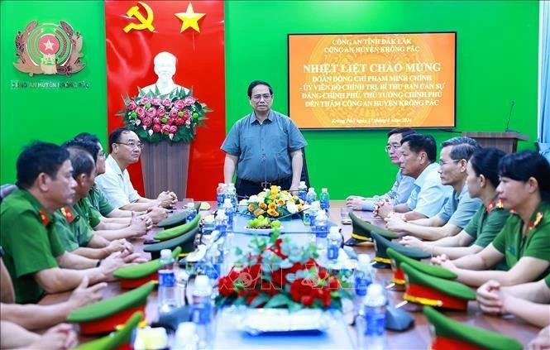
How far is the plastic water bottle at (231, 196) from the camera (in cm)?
453.1
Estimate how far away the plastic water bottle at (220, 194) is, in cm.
452.0
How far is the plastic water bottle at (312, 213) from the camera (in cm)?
372.9
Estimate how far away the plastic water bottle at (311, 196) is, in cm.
433.6
